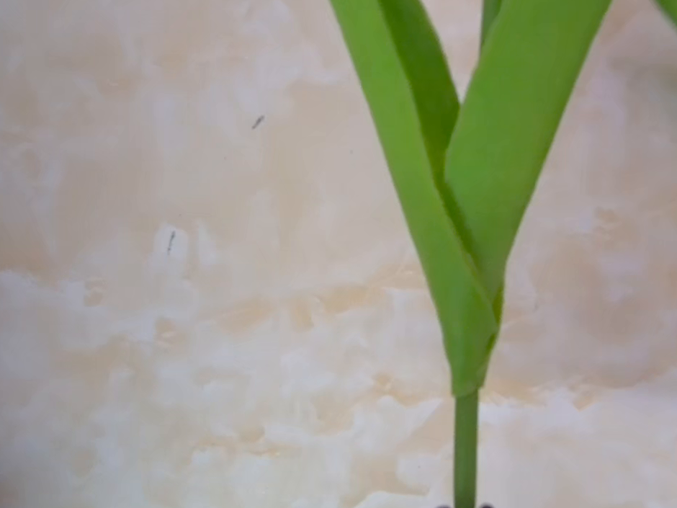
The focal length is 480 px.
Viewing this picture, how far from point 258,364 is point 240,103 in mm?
83

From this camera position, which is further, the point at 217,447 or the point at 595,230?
the point at 217,447

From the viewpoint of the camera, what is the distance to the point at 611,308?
0.14 meters

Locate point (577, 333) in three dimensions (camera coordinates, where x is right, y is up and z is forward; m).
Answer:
(0.074, -0.024, 0.138)

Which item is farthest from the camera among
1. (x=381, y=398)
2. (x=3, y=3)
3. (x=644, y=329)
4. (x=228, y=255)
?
(x=3, y=3)

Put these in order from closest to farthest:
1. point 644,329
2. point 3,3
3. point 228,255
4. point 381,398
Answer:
1. point 644,329
2. point 381,398
3. point 228,255
4. point 3,3

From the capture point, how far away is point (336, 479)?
0.16 m

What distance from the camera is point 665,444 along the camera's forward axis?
5.00 inches

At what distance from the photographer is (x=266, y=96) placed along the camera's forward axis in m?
0.18

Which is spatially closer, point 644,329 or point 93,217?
point 644,329

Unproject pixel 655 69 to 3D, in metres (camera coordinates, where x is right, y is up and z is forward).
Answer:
(0.100, 0.055, 0.135)

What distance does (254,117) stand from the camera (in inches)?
6.97

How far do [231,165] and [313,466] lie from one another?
9.7 cm

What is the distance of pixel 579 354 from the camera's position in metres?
0.14

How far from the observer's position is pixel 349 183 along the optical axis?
0.17 metres

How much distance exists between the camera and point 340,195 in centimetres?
16.6

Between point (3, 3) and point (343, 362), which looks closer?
point (343, 362)

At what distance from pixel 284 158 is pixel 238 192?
0.02 metres

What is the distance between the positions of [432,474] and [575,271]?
7.5cm

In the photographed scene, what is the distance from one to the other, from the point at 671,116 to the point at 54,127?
0.689ft

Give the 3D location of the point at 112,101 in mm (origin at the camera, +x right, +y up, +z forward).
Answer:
(-74, 50, 194)

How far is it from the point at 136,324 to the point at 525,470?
0.447 ft

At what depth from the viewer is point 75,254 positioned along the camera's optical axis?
19.4 centimetres
